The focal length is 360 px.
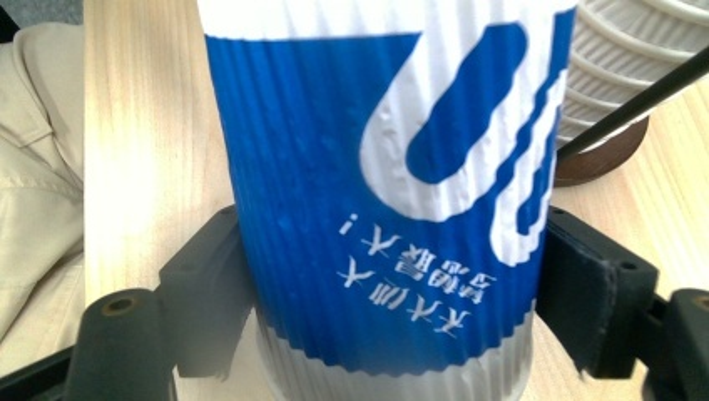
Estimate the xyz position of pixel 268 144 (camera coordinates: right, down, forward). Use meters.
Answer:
(-0.012, -0.008, 0.053)

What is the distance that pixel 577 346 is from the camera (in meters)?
0.075

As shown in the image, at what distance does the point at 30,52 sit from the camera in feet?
0.922

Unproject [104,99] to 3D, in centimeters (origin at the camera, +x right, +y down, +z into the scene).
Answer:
(-14.2, -5.8, 20.6)

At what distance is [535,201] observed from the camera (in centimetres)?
6.0

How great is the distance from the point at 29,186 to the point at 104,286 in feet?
0.464

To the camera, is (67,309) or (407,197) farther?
(67,309)

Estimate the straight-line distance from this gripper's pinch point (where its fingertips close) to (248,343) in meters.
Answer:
0.105

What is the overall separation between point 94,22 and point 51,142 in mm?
109

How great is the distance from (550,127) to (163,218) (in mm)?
187

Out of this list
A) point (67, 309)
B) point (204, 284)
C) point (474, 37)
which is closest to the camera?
point (474, 37)

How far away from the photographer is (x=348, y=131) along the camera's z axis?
49 millimetres

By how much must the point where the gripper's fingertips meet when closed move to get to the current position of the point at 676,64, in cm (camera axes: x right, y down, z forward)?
(9.5, -5.2, 0.4)

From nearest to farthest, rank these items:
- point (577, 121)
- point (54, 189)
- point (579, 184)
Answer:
point (577, 121) → point (579, 184) → point (54, 189)

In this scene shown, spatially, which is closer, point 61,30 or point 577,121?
point 577,121

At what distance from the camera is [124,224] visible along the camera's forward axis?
0.188 metres

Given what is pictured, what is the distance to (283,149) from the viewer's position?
0.052 m

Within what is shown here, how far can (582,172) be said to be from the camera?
184 mm

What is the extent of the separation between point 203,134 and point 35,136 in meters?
0.165

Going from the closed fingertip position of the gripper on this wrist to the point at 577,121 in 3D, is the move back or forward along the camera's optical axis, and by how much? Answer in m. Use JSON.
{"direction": "forward", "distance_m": 0.042}

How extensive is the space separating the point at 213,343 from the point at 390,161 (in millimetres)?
49

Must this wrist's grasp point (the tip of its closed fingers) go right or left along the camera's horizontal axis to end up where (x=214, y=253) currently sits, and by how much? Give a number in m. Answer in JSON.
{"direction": "left", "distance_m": 0.036}

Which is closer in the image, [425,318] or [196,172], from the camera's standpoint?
[425,318]

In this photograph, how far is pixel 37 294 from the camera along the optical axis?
0.820 ft

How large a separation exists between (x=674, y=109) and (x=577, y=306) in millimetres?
209

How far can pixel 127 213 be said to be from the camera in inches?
7.45

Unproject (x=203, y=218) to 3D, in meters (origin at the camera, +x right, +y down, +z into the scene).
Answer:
(-0.078, 0.009, 0.189)
